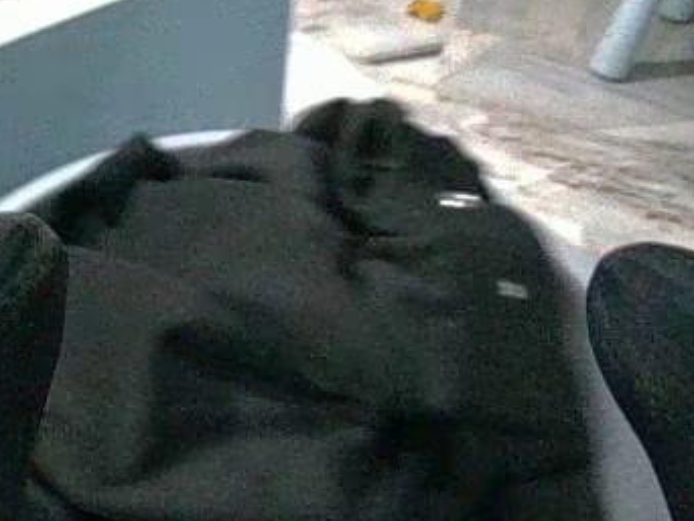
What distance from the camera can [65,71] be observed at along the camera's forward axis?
430 mm

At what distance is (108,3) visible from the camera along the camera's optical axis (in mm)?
434

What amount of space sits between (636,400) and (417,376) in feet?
0.537

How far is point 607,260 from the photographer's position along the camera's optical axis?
4.11 inches

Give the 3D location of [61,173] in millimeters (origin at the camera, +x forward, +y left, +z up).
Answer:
(422, 153, 47)

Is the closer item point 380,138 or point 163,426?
point 163,426

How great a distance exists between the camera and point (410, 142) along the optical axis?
370 mm

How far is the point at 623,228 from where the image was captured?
53.77 inches

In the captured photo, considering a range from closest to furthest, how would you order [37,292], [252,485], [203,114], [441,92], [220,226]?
[37,292] < [252,485] < [220,226] < [203,114] < [441,92]

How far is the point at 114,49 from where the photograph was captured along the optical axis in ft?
1.481

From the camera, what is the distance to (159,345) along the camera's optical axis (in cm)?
25.4

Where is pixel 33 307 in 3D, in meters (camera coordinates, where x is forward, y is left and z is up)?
(0.085, 0.033, -0.005)

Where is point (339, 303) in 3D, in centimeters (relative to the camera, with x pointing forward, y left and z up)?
(26.5, 0.3, -1.4)

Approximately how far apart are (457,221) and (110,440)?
157mm

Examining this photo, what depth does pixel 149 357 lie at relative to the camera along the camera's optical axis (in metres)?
0.251

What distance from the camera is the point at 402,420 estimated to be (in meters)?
0.257

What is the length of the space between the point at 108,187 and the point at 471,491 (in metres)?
0.242

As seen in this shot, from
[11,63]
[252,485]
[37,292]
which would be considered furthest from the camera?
[11,63]

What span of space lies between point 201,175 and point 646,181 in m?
1.272

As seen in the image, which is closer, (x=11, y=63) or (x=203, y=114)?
(x=11, y=63)

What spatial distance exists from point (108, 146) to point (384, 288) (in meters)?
0.266

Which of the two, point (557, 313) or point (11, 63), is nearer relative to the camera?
point (557, 313)

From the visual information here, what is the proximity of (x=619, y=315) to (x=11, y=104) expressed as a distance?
0.384 meters
